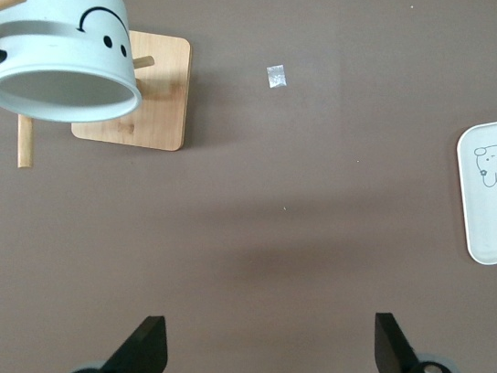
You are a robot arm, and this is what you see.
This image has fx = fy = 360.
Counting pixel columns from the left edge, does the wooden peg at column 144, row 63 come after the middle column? no
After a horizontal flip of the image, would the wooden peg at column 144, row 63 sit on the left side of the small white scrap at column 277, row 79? no
